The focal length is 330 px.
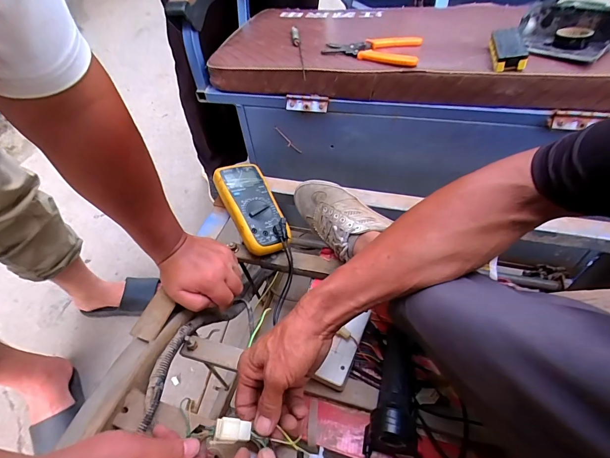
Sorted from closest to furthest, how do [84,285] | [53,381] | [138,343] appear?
[138,343] < [53,381] < [84,285]

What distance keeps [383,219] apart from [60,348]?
94.6 cm

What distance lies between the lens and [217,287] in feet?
1.519

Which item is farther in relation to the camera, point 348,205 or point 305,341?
point 348,205

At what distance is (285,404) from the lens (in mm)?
368

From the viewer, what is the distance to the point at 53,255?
71.3 cm

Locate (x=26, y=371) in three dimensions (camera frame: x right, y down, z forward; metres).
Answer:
(-0.609, 0.311, 0.713)

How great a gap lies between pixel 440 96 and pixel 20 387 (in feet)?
3.300

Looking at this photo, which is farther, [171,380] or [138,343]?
[171,380]

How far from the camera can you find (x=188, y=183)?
1275 millimetres

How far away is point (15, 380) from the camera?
69.6 centimetres

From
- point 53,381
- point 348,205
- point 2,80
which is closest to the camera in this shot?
point 2,80

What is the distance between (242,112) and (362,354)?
46.6cm

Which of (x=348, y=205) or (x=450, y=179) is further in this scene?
(x=450, y=179)

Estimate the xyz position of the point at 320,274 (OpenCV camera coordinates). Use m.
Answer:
(0.025, 0.074, 0.532)

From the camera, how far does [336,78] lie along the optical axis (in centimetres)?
51.2

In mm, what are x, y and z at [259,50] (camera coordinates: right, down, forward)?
(-78, -306, 562)

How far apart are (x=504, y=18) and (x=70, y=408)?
1.244 meters

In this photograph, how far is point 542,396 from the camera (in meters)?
0.186

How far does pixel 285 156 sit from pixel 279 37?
21.6 centimetres

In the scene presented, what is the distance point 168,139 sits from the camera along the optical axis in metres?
1.439

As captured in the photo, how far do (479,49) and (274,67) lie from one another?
1.044 ft

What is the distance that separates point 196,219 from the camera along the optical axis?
119.7 centimetres
